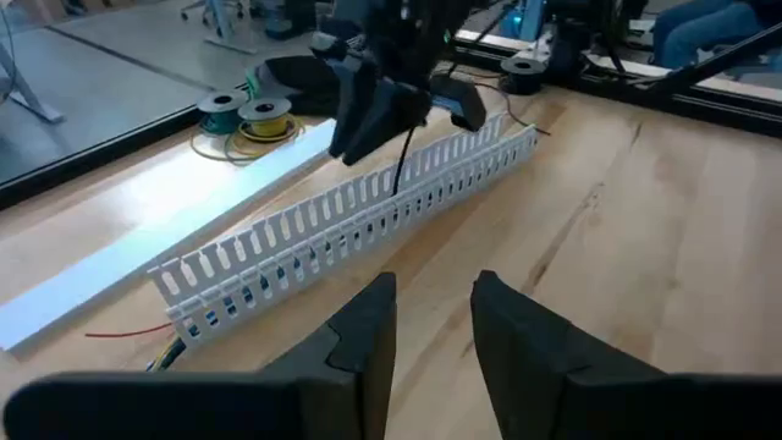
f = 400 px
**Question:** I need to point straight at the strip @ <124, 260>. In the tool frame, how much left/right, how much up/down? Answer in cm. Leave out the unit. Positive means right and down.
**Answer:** [-25.9, 10.1]

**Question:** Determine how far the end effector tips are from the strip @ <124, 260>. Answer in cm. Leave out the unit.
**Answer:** 36.1

